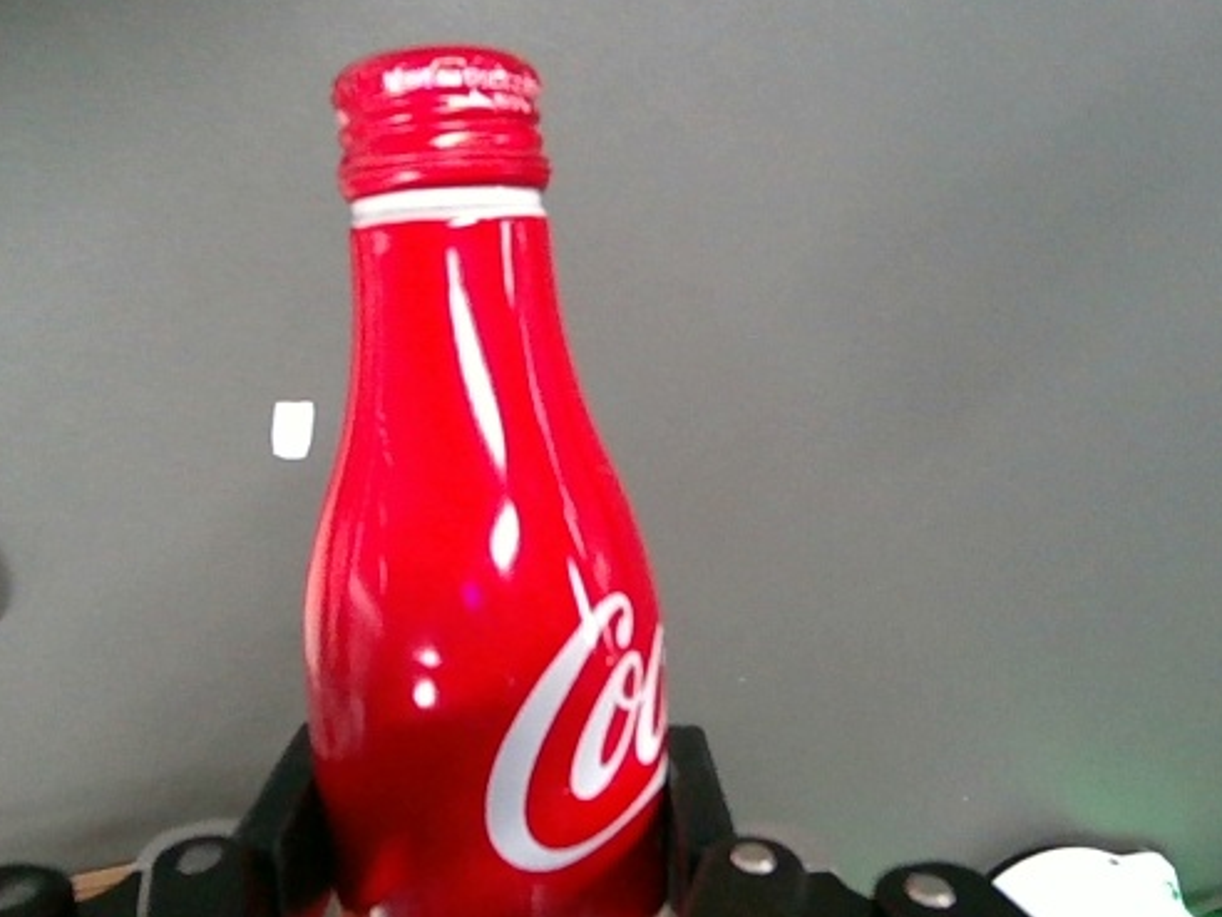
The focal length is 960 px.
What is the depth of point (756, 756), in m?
0.575
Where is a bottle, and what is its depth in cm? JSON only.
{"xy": [485, 642], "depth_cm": 11.5}
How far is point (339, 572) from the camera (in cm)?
12.3
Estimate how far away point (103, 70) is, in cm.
43.2
